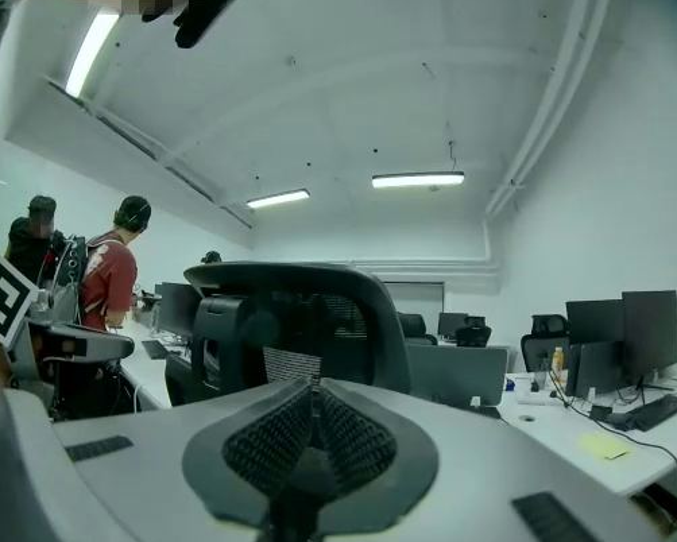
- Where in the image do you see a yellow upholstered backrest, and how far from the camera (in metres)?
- not visible
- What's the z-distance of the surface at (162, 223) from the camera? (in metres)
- ~2.78m
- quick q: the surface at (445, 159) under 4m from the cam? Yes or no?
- yes
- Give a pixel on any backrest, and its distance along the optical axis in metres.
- (287, 324), 0.20m
